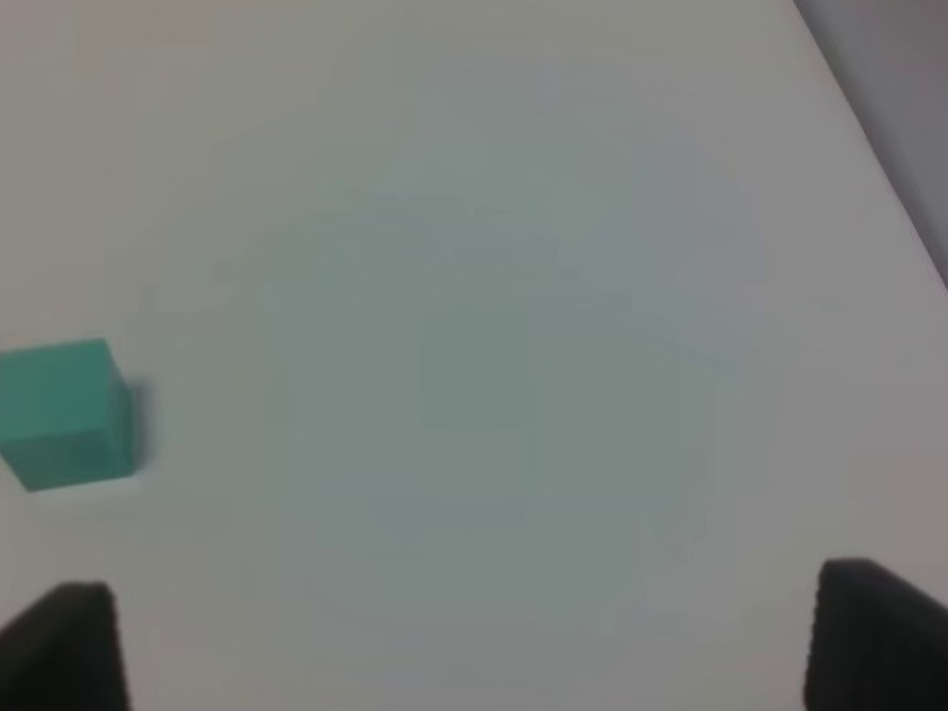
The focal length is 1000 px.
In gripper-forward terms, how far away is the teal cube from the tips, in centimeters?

24.6 cm

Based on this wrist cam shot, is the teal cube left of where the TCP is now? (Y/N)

Y

